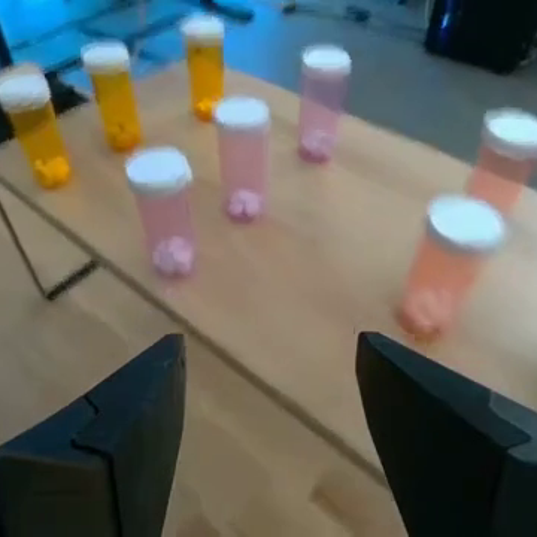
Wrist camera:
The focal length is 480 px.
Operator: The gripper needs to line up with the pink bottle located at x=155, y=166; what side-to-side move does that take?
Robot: 4.3 cm left
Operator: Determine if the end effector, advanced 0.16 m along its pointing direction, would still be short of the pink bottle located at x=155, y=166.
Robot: no
